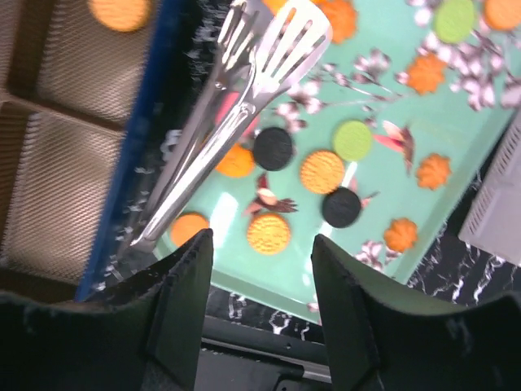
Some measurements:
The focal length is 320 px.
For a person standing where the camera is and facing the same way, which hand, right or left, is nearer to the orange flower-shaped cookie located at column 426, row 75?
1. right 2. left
1

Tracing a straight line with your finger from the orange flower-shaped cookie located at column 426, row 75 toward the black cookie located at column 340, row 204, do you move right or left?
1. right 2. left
2

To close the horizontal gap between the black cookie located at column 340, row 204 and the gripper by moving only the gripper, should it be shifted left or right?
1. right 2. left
1

